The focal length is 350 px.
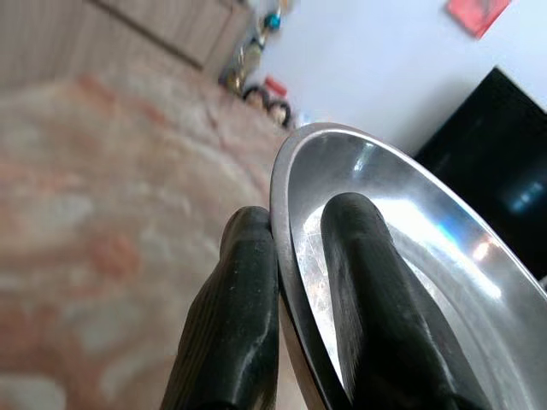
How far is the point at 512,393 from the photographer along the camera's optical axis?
16.7 centimetres

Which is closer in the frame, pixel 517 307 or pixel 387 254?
pixel 387 254

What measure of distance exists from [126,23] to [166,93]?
42.8 cm

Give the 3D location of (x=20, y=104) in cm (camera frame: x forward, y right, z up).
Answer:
(31.9, -23.8, 9.4)

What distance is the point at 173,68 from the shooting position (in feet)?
2.306

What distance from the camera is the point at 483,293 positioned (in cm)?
20.1

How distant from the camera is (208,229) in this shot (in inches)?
13.31

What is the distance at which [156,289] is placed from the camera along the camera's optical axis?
245 mm

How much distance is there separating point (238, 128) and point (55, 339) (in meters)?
0.508

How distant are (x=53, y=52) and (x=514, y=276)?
42.55 inches

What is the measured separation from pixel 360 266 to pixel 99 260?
21.8 centimetres

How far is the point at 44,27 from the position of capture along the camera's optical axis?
85.8 cm

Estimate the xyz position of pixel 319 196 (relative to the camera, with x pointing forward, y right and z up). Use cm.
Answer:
(15.9, 2.0, 0.4)

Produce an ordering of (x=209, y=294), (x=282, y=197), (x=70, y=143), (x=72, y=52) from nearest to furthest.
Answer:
(x=209, y=294) < (x=282, y=197) < (x=70, y=143) < (x=72, y=52)

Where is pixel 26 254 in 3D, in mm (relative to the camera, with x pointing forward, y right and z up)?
(209, -153, -30)

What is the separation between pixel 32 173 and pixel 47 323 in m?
0.133

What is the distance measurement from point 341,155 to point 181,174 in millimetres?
260

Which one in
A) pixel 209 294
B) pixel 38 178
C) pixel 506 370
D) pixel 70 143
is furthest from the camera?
pixel 70 143

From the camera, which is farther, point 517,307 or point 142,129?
point 142,129

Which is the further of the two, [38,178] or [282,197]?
[38,178]

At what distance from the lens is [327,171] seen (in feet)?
0.536

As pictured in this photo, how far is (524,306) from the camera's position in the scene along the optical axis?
0.633 ft

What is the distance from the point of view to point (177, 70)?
704 mm
